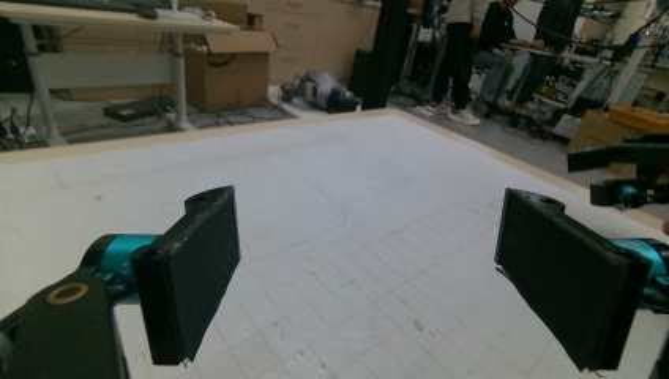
Prompt: the spot at (546,133) further from lens than the spot at (543,188)
(yes/no)
Response: Yes

Prompt: Camera-to-spot at (415,78) range? (Unit: cm) Round it. Digits only.
Response: 362

Prompt: Taking 80 cm as the threshold, is the spot at (622,215) beyond it from the camera? (yes/no)
Response: No

Prompt: Find out if the spot at (133,171) is farther than 81 cm from the camera
(yes/no)
Response: No

Prompt: If I'm looking through this camera, how far away is the spot at (295,172)? (Unit: cm) Round it. Digits only.
Response: 39

Prompt: Camera distance of the spot at (227,171)? (Unit: cm) Round it. Digits only.
Response: 37

